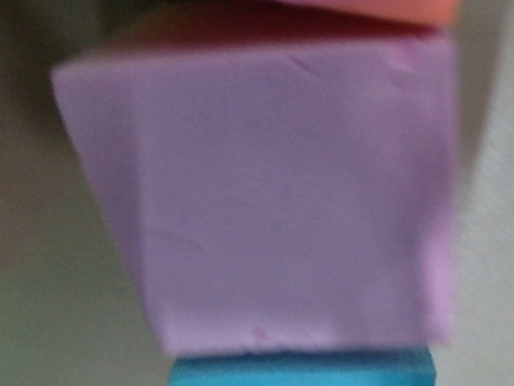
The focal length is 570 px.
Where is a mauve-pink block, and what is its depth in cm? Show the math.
Pixel: (267, 144)
Opposite edges: (91, 182), (456, 169)
Size in pixels = sqrt((456 - 91)^2 + (182 - 169)^2) = 365 px
Actual size: about 6.2 cm
Distance from the camera = focal length * actual size / size in pixels = 570 * 6.2 / 365 = 9.7 cm
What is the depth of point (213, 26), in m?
0.10
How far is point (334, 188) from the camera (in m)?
0.10
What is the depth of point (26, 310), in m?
0.19
